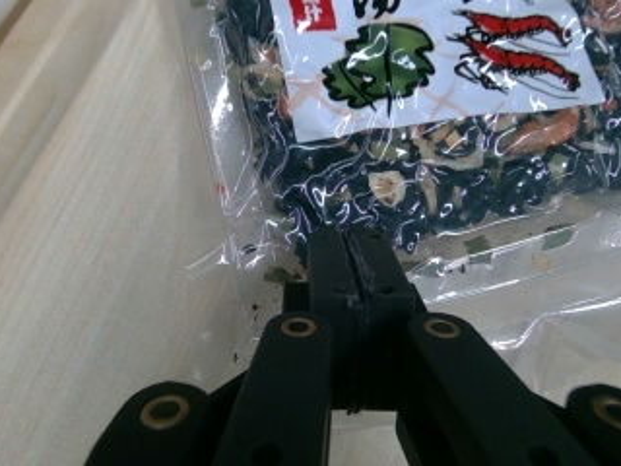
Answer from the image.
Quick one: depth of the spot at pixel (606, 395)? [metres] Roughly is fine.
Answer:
Somewhere near 0.06 m.
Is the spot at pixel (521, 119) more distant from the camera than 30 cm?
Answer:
No.
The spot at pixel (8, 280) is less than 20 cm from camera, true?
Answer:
Yes.
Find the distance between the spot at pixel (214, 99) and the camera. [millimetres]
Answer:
Roughly 124 mm from the viewpoint.
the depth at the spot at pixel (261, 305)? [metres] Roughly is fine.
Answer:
That's 0.10 m.
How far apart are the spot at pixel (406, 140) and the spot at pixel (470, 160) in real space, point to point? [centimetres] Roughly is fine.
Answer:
About 2 cm apart.
